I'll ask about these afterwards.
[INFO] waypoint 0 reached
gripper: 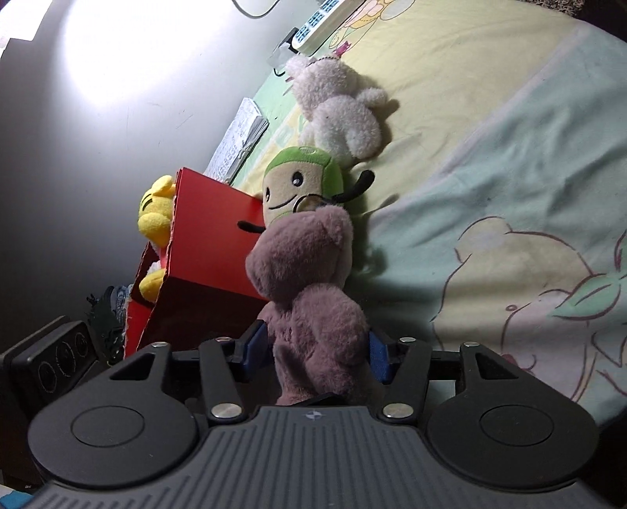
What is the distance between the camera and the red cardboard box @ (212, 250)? 27.6 cm
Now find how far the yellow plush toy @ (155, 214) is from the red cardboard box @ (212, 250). 7.5 cm
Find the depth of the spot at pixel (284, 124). 43.4 cm
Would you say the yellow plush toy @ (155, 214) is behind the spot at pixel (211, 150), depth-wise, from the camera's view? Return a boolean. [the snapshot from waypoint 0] False
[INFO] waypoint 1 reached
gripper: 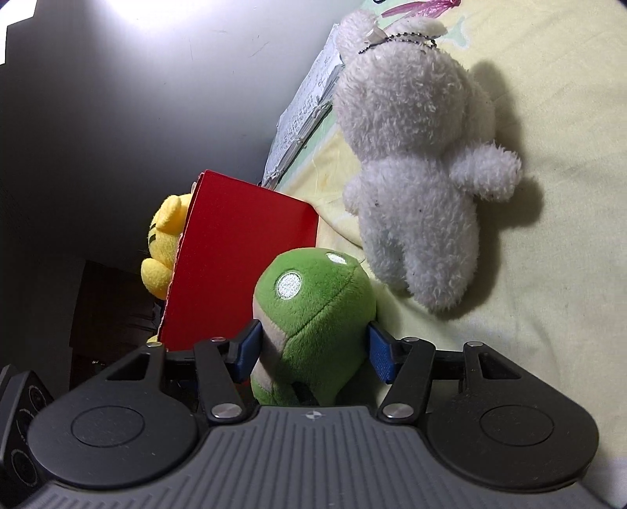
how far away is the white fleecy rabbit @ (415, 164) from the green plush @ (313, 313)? 7.2 cm
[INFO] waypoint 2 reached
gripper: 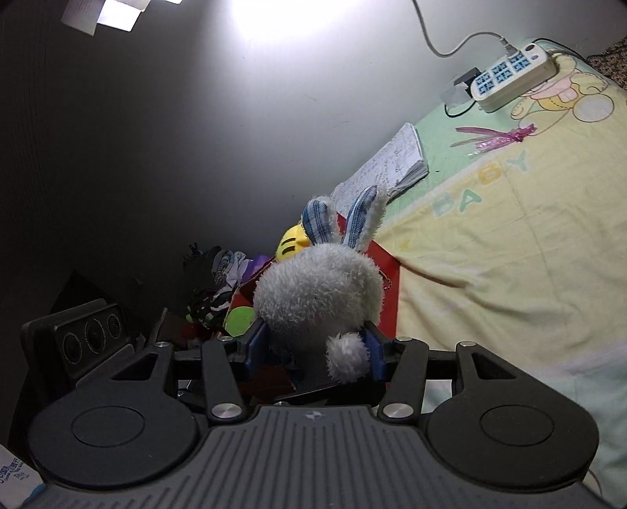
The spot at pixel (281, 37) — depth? 50.4 cm
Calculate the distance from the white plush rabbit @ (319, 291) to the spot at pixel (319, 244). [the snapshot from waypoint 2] 3.3 cm
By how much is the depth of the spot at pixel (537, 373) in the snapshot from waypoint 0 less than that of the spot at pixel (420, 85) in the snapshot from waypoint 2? 41.1 cm
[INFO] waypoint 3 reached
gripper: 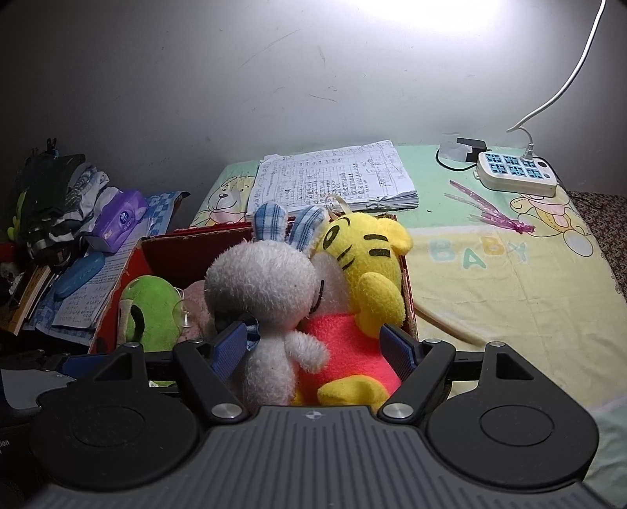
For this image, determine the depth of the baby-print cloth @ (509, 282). 33.1 cm
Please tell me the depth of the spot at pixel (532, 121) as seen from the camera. 49.2 cm
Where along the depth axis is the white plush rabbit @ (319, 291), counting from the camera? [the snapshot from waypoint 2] 11.9 cm
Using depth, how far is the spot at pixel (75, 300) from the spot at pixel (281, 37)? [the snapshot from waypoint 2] 279.7 cm
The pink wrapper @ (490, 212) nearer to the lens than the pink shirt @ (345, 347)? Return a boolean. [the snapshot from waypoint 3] False
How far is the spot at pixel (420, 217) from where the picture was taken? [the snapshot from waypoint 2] 41.7 cm
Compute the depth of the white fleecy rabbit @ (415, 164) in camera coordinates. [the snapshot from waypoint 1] 10.8 cm
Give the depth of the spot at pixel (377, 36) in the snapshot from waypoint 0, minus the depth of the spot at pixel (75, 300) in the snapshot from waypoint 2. -171.4 cm
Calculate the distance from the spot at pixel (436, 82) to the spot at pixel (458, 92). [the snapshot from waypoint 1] 1.0 cm
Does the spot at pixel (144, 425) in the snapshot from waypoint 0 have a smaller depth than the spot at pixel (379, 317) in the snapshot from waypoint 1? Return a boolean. True
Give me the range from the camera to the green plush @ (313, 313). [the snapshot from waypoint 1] 11.7 cm
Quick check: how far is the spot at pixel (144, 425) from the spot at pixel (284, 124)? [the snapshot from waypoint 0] 45.9 cm
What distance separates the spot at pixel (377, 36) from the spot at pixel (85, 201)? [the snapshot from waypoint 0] 87.2 cm
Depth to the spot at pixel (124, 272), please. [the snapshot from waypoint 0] 91.6 cm
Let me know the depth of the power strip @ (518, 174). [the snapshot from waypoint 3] 42.9 cm
